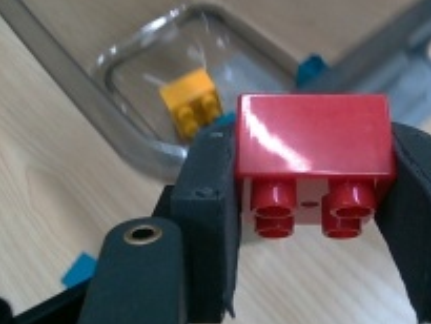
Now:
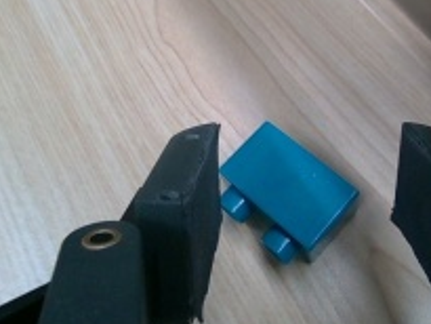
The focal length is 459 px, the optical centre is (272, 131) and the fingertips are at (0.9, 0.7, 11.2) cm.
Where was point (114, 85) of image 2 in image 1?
[8, 240]
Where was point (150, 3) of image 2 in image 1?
[26, 187]
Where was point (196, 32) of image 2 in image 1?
[52, 202]
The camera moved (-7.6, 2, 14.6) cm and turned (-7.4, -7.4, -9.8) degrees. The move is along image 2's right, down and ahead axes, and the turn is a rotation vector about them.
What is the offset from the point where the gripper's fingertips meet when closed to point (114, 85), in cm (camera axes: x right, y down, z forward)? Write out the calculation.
Same point in image 1: (8, 240)
Lens distortion: small
Corrected for the turn = (8, 240) rotated by (7.4, 7.4, 9.8) degrees = (77, 137)
Parallax in y = 137 − 85 = 52 px
Pixels from centre = 137 − 131 = 6 px
Depth = (focal length × move down − pixels from centre × move ahead) ÷ parallax = (459 × 2 − 6 × 14.6) ÷ 52 = (918 − 87.6) ÷ 52 = 830.4 ÷ 52 = 16.0 cm
Right of the camera = (x − centre x) × depth ÷ focal length = (114 − 272) × 16.0 ÷ 459 = -5.5 cm
Down from the camera = (y − centre y) × depth ÷ focal length = (85 − 131) × 16.0 ÷ 459 = -1.6 cm
From the fingertips = (right, down, depth) − fingertips = (-5.5, -1.6, 16.0) − (0.9, 0.7, 11.2) = (-6.4, -2.3, 4.8) cm
Between the fingers? no
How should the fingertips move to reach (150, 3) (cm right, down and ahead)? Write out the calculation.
Same point in image 1: (26, 187)
Lens distortion: small
Corrected for the turn = (26, 187) rotated by (7.4, 7.4, 9.8) degrees = (97, 91)
Parallax in y = 91 − 3 = 88 px
Pixels from centre = 91 − 131 = -40 px
Depth = (focal length × move down − pixels from centre × move ahead) ÷ parallax = (459 × 2 − (-40) × 14.6) ÷ 88 = (918 − (-584)) ÷ 88 = 1502 ÷ 88 = 17.1 cm
Right of the camera = (x − centre x) × depth ÷ focal length = (150 − 272) × 17.1 ÷ 459 = -4.5 cm
Down from the camera = (y − centre y) × depth ÷ focal length = (3 − 131) × 17.1 ÷ 459 = -4.8 cm
From the fingertips = (right, down, depth) − fingertips = (-4.5, -4.8, 17.1) − (0.9, 0.7, 11.2) = (-5.4, -5.5, 5.9) cm
Between the fingers? no
